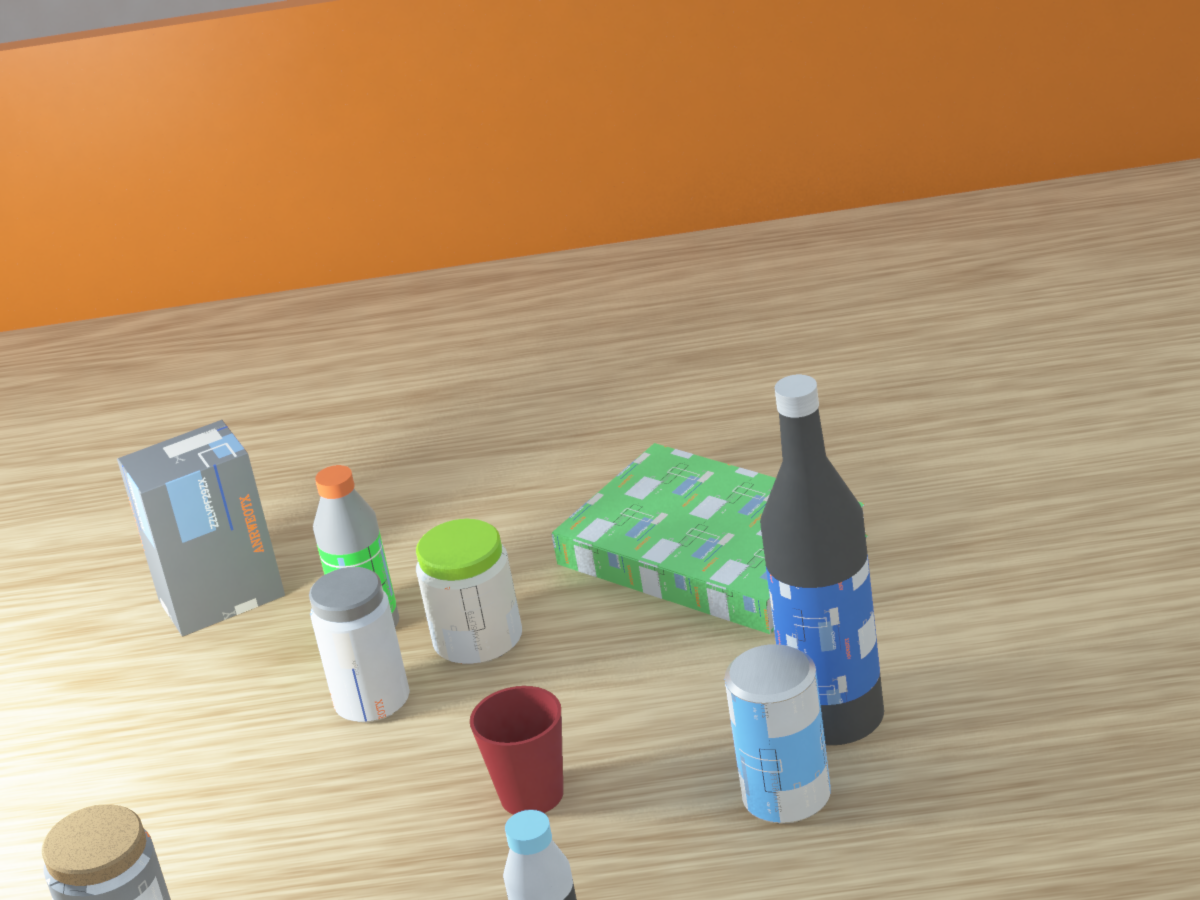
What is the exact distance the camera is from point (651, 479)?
223.7 centimetres

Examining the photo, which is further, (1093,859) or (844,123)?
(844,123)

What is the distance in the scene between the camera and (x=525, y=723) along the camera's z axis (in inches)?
77.02

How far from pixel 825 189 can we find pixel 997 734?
862 millimetres

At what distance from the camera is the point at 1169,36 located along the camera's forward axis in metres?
2.573

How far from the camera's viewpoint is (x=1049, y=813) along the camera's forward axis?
1.860m

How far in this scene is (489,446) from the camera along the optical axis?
2.382 metres

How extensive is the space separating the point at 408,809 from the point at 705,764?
23.0 centimetres

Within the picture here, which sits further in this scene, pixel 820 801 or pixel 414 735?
pixel 414 735

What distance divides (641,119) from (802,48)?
0.581 feet

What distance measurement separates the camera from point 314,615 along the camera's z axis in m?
2.025

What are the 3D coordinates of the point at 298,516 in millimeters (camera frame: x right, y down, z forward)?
(-273, 60, 2330)

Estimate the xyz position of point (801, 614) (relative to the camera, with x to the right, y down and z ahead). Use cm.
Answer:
(14.8, 12.1, 189.3)

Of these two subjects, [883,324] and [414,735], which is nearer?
[414,735]

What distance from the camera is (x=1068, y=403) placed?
230.3cm

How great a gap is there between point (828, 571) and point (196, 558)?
58.9 centimetres

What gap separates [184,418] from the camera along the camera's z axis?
8.214ft

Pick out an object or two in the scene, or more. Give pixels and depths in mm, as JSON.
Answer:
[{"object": "cup", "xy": [522, 746], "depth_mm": 1890}, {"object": "box", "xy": [202, 527], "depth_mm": 2158}]
